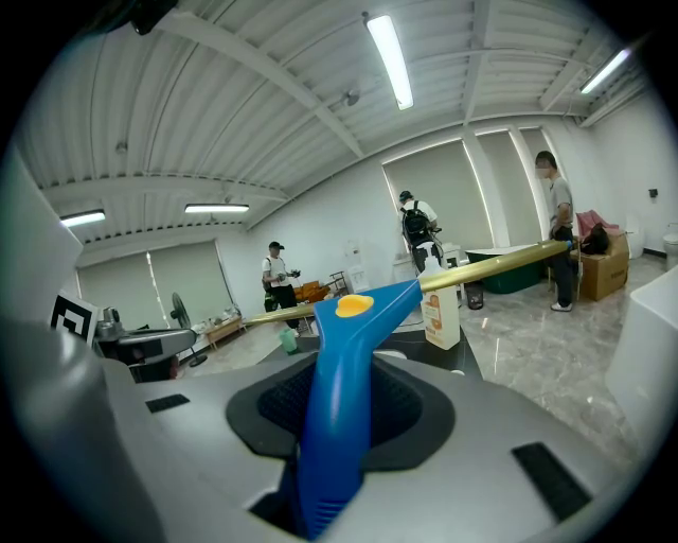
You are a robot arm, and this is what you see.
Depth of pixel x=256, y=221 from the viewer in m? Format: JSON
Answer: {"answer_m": 4.23}
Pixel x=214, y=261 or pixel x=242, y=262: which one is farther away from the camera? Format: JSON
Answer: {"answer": "pixel x=242, y=262"}
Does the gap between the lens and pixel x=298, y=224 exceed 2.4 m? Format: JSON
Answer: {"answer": true}
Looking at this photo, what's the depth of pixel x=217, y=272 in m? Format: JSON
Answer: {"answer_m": 3.77}
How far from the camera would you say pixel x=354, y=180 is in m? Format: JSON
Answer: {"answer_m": 3.03}
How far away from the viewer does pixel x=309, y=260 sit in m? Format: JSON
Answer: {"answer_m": 3.88}
